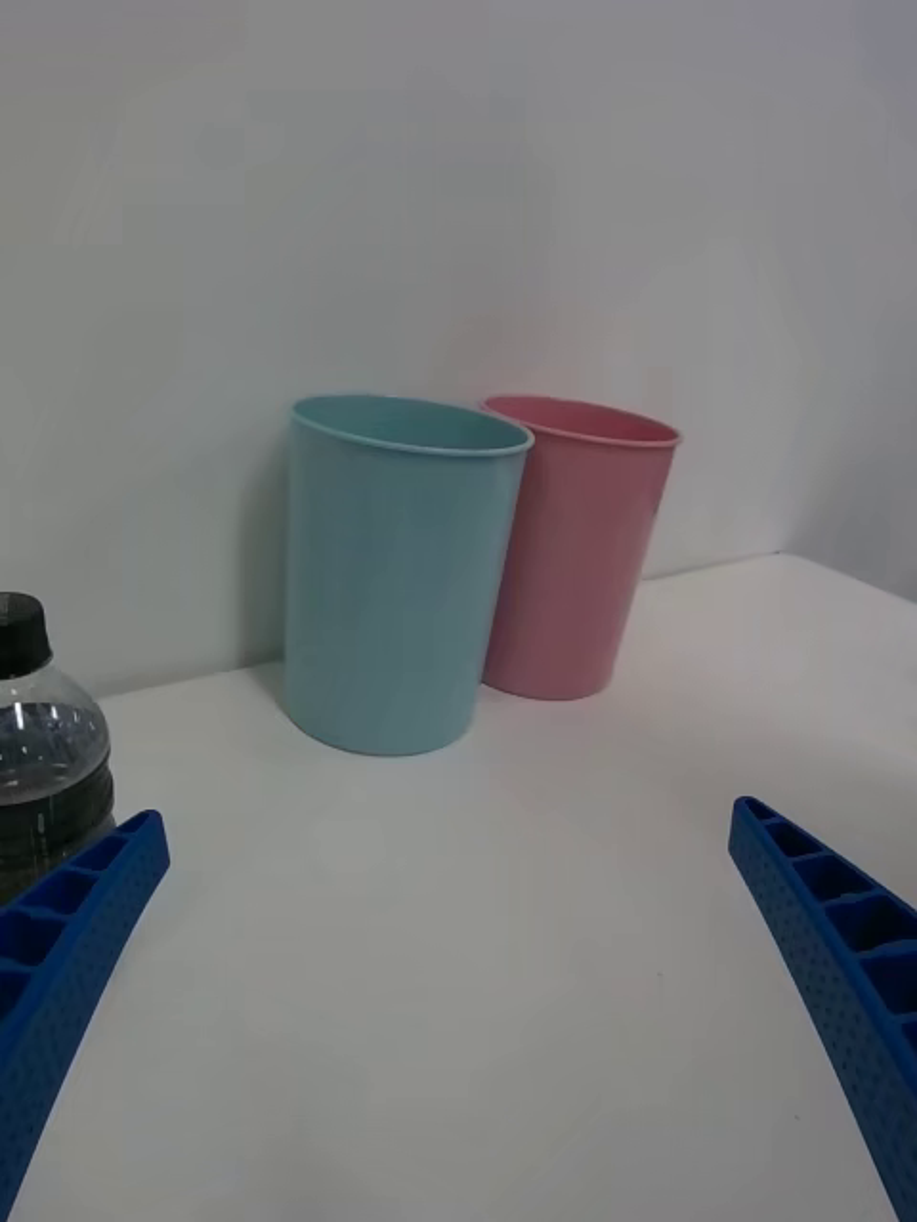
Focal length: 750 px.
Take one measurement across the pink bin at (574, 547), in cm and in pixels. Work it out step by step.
Real size ≈ 26.1 cm
Opposite edges: (580, 401), (580, 697)
Size in the image = 697 - 401 = 296 px
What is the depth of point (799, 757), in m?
0.580
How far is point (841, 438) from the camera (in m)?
1.032
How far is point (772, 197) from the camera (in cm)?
75.0
